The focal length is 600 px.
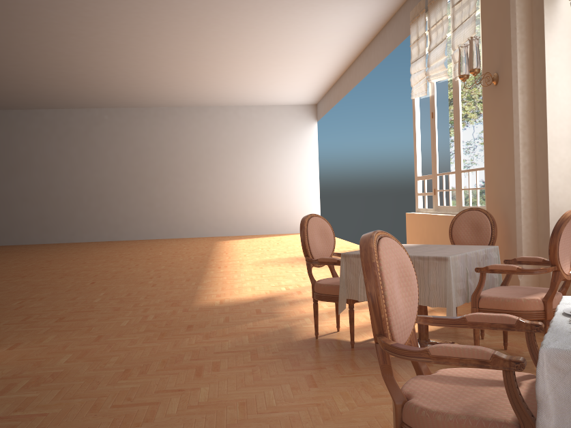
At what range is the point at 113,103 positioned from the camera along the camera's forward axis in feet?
57.7

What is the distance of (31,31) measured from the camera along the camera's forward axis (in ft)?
33.4

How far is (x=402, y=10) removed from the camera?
30.7 ft

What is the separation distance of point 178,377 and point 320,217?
1.71 metres

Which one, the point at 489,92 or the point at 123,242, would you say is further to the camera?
the point at 123,242

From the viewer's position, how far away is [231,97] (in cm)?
1706

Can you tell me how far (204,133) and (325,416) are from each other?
16.3 metres

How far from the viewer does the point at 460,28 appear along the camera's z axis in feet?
21.8

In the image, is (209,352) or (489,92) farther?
(489,92)

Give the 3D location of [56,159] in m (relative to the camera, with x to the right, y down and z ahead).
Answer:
(-6.80, -1.64, 18.20)

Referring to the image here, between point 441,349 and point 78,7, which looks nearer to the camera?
point 441,349

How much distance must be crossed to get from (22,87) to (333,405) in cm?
1410

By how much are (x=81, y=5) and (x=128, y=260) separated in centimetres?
475

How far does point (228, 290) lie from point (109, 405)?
397cm

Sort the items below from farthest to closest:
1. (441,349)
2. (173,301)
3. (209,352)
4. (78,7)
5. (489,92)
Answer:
(78,7)
(173,301)
(489,92)
(209,352)
(441,349)

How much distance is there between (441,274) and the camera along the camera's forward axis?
11.7ft

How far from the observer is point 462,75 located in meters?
4.85

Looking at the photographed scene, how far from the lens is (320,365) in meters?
3.78

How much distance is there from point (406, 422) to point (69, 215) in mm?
17842

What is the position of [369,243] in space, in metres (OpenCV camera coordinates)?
(0.26, 0.09, 1.90)

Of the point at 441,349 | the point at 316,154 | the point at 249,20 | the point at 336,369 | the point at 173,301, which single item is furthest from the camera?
the point at 316,154

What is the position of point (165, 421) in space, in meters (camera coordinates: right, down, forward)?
(-0.58, 1.00, 2.92)

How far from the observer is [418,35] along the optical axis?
8155 millimetres
